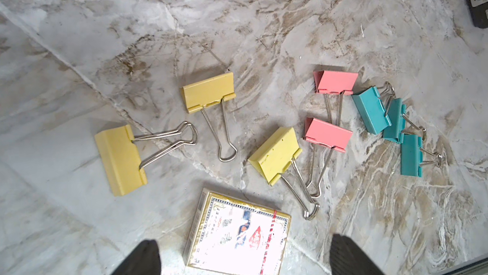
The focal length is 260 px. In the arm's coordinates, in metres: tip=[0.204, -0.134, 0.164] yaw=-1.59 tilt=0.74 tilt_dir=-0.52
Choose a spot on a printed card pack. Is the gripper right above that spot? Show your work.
Printed card pack: pixel (238, 238)
Going straight down, the gripper lands at: (178, 191)
Gap right in the picture: about 0.051 m
Gap up in the picture: about -0.038 m
Picture right, in the arm's axes = (cos(yaw), sin(yaw)) = (cos(-1.59), sin(-1.59)) = (-0.019, -1.000)
Picture up, in the arm's axes = (-sin(yaw), cos(yaw)) = (1.000, -0.019)
Move = gap right * picture right + gap up * picture up = 0.051 * (-0.019, -1.000) + (-0.038) * (1.000, -0.019) = (-0.039, -0.050) m
Target = tip + move = (0.204, -0.134) + (-0.039, -0.050) = (0.165, -0.184) m
Length of the move = sqrt((-0.039)^2 + (-0.050)^2) = 0.063 m
Lined up (within 0.02 m)? 0.063 >= 0.02, so no
